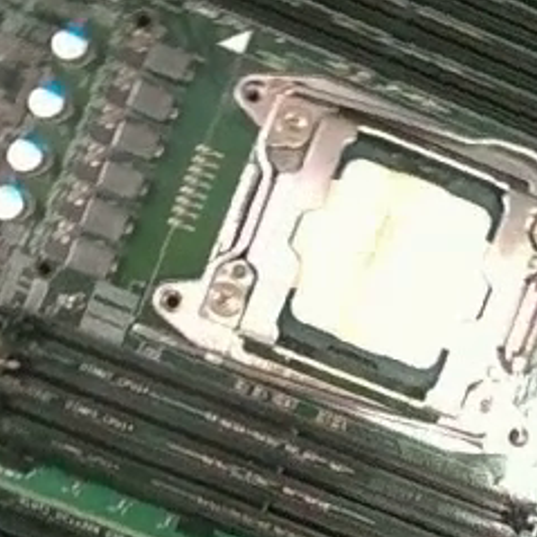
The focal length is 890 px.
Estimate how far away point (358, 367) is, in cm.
22.2
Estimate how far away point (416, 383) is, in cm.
22.1
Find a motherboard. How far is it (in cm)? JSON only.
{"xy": [266, 223], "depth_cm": 21.8}
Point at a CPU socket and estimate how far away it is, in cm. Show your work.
Position in the image: (380, 277)
Opposite edges: (329, 402), (440, 127)
Span in pixels = √((440 − 329)² + (402 − 127)²) = 297 px
Actual span ≈ 7.4 cm
Distance from the camera = focal length × actual span / span in pixels = 890 × 7.4 / 297 = 22.2 cm
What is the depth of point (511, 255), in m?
0.219
